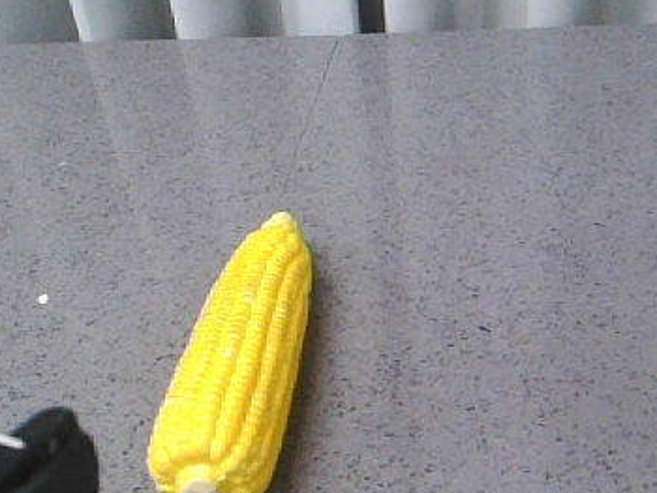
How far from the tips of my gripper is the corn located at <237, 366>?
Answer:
About 0.26m.
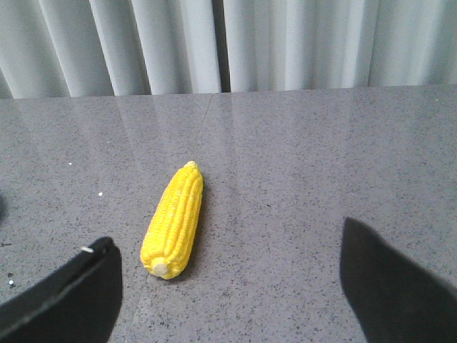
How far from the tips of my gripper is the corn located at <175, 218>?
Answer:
About 0.26m.
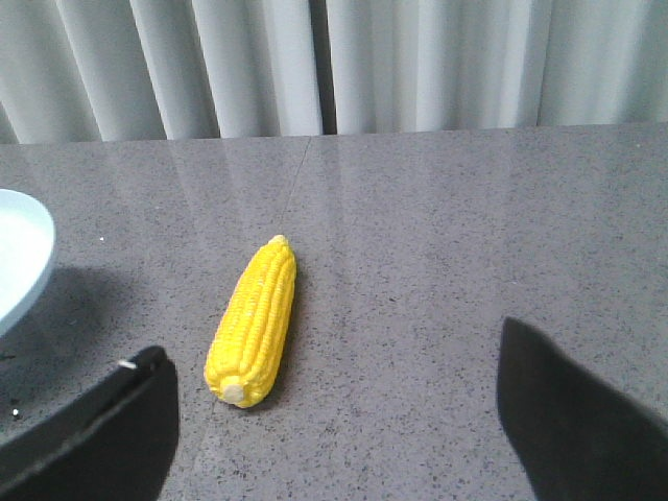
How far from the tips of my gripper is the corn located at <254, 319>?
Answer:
About 0.25m.
